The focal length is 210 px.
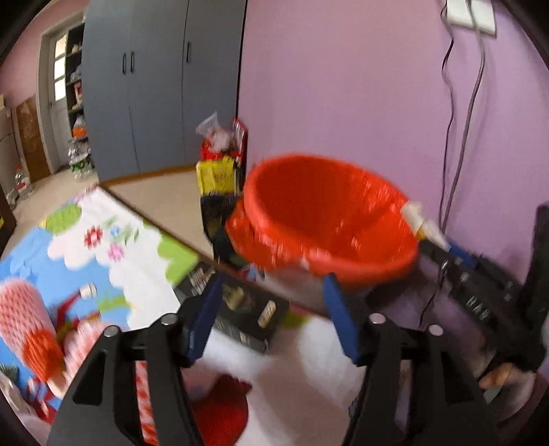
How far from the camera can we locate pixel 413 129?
0.860 ft

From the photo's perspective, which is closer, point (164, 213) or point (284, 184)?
point (284, 184)

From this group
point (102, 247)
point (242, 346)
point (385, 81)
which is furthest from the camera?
point (385, 81)

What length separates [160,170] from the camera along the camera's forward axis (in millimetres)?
1488

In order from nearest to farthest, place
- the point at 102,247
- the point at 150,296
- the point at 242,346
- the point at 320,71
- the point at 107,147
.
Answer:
the point at 242,346
the point at 150,296
the point at 102,247
the point at 320,71
the point at 107,147

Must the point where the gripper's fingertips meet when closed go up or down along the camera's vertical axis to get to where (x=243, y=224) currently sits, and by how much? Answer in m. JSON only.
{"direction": "up", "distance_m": 0.036}

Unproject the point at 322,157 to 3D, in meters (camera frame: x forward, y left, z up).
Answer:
(0.367, -0.089, 0.124)

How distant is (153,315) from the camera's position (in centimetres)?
15.9

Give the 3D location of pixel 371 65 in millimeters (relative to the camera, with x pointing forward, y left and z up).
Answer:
(295, -193, 317)

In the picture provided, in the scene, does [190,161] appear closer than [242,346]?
No

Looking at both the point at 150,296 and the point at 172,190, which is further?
the point at 172,190

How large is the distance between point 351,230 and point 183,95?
1.451 meters

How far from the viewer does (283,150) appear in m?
0.778

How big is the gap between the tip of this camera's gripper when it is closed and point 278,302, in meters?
0.035

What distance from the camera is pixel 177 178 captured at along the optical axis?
151.5 centimetres

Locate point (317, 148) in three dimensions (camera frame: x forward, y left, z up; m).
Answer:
(0.557, -0.122, 0.217)

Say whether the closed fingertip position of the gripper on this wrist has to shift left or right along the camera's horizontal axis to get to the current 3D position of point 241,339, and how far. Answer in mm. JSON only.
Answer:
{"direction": "left", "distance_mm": 24}

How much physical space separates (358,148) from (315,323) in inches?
14.63

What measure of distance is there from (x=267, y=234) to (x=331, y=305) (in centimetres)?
11.1

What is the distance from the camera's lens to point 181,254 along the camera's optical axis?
0.218 meters

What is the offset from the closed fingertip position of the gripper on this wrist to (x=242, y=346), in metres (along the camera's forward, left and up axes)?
(0.021, 0.026, -0.064)

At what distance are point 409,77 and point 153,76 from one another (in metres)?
1.513

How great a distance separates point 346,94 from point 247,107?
95.2 centimetres

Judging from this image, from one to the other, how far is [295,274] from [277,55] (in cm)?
85.4

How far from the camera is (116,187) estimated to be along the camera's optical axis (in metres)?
1.385

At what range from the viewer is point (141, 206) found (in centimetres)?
124.7

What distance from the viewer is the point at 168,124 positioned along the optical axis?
4.212ft
